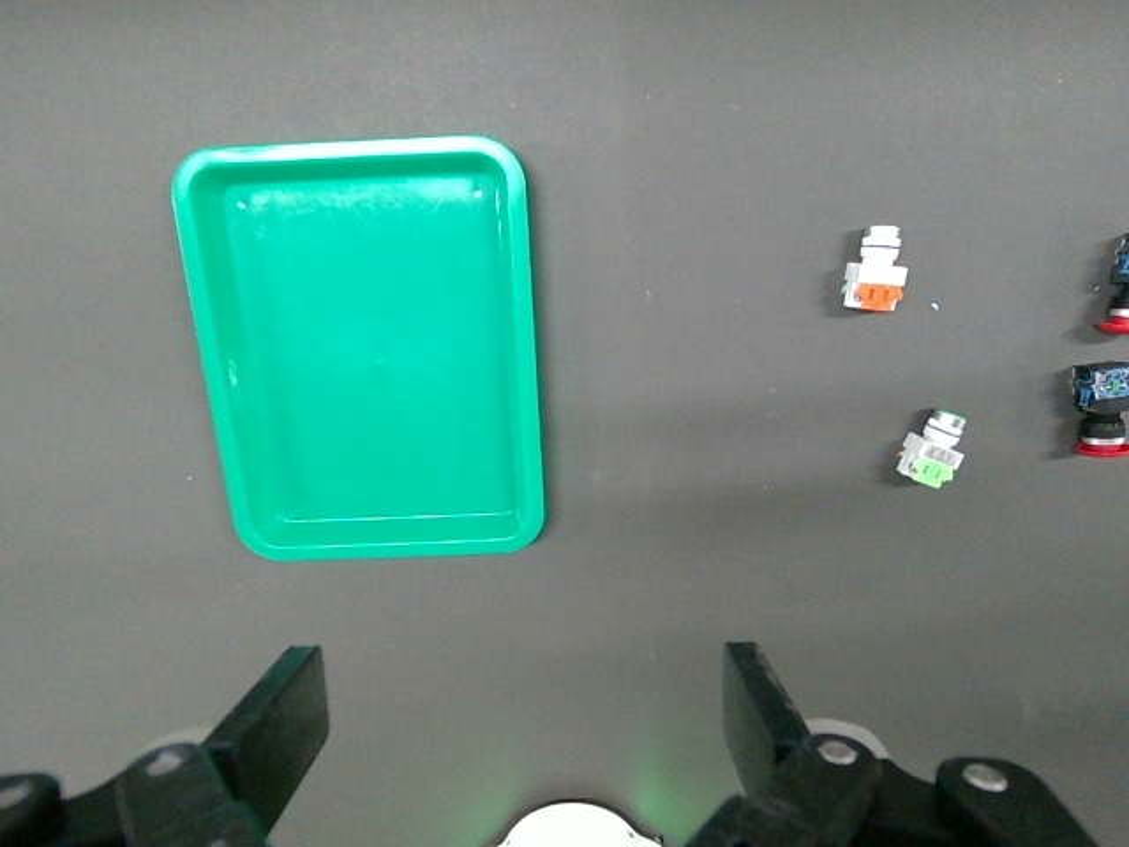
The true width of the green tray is 26.2 centimeters.
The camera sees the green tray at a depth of 54.6 centimeters.
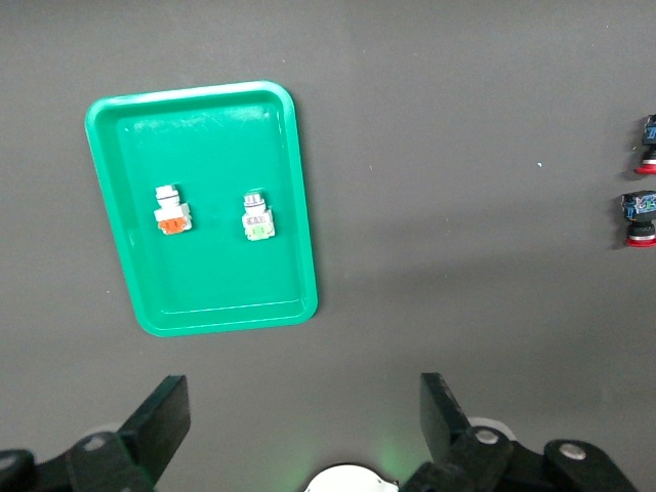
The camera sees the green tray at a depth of 52.9 centimeters.
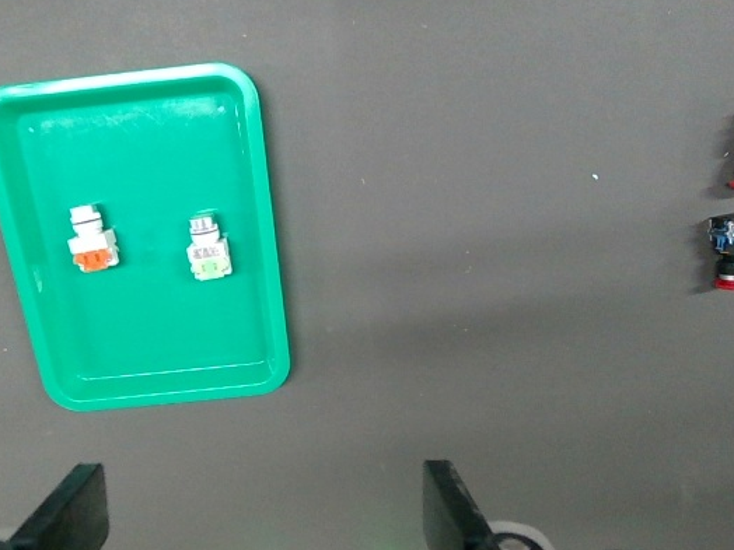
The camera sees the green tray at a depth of 53.2 centimeters.
